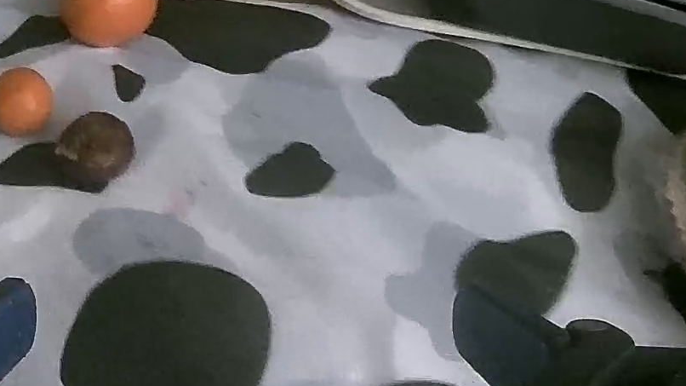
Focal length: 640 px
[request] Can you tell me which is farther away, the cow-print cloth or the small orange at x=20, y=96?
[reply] small orange
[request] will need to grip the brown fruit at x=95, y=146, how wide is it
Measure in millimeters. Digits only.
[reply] 33
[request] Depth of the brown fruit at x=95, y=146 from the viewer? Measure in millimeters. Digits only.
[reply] 257
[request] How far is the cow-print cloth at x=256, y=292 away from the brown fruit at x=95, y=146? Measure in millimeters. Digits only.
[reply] 89
